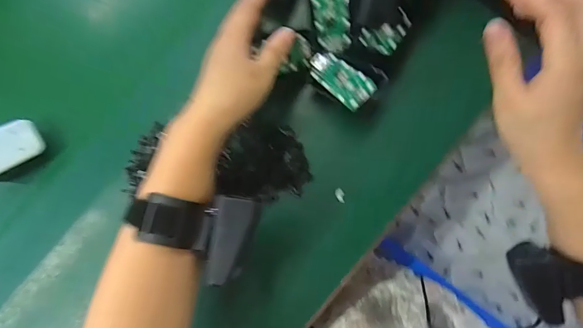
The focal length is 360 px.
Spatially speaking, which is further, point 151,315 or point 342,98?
point 342,98

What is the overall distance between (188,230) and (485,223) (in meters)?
0.509

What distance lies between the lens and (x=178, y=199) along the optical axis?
0.879ft

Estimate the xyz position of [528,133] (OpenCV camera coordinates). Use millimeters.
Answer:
(174, -22, 264)

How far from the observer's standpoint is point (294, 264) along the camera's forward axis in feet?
1.175

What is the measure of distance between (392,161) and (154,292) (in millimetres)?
249

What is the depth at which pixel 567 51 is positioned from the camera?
244 millimetres

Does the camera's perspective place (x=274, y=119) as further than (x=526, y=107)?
Yes

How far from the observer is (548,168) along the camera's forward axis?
0.266m

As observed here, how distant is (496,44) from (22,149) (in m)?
0.444

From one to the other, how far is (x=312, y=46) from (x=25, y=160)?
31.5 cm

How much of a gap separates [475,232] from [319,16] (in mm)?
439

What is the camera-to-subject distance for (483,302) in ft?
1.888

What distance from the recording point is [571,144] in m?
0.257

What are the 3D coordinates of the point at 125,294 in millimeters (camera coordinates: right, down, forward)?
(-115, 91, 249)

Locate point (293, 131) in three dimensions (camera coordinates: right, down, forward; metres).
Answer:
(0.002, -0.033, 0.380)

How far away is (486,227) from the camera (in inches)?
23.00

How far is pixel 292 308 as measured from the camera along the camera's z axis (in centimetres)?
35.0

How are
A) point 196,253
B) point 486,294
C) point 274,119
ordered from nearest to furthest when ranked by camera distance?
point 196,253
point 274,119
point 486,294

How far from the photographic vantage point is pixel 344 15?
1.195 feet

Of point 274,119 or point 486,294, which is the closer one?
point 274,119

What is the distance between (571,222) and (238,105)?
273 mm

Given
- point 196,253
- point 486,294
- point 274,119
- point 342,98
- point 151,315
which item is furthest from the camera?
point 486,294
